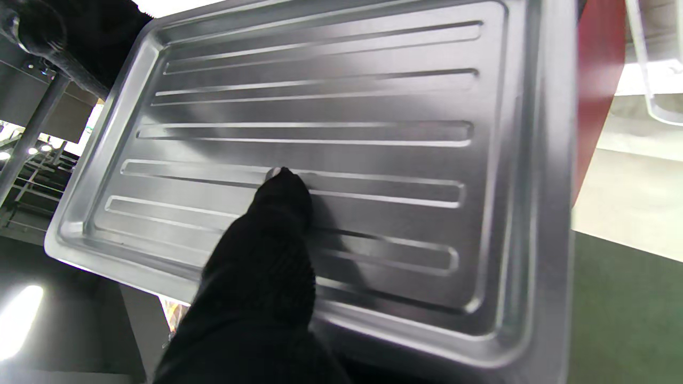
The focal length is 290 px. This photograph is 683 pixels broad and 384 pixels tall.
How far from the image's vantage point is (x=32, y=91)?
2.721 feet

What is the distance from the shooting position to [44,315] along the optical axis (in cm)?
326.4

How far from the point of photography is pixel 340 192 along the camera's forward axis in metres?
0.110

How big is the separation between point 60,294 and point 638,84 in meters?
5.307

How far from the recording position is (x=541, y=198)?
0.080 meters

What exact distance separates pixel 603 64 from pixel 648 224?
0.322 meters

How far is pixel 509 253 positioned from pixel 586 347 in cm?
49.2

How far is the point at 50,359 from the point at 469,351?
4.253 m

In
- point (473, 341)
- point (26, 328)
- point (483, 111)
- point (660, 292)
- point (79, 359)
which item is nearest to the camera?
point (473, 341)

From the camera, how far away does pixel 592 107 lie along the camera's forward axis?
0.806 feet

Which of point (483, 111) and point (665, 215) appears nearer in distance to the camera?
point (483, 111)

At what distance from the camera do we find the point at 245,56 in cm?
15.8

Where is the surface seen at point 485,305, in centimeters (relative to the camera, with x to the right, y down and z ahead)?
(4.2, 2.8, 8.1)

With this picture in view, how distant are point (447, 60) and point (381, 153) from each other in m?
0.044

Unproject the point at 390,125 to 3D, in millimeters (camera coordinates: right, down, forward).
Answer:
(21, -30, 112)

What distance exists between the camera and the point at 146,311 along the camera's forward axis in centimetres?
373.1

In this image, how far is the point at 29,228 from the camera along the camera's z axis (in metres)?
4.094

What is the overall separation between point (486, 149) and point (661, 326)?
51.6 centimetres

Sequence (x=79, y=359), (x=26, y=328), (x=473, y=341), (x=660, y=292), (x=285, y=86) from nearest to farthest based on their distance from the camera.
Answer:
(x=473, y=341), (x=285, y=86), (x=660, y=292), (x=26, y=328), (x=79, y=359)

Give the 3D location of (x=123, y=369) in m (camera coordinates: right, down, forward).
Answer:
(-2.257, 1.759, 3.068)

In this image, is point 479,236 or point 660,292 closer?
point 479,236

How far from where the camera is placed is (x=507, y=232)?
8.4 centimetres

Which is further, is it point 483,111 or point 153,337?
point 153,337
